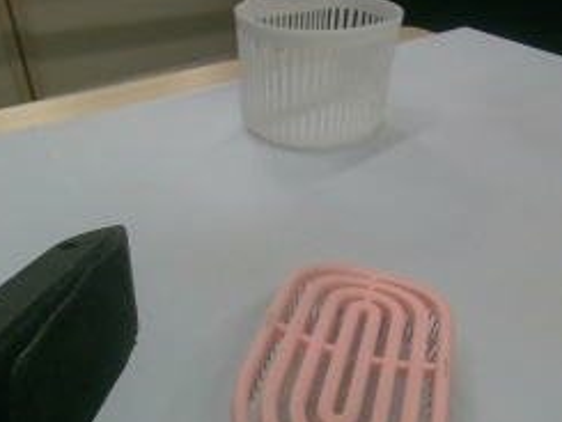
Input: The pink brush at (347,379): more than 0.1 metres from the lens or not?
Output: Yes.
Input: Quick one: depth of pixel (395,191)?
Output: About 0.347 metres.
Input: Give the pixel coordinates of the white basket.
Output: (317,69)
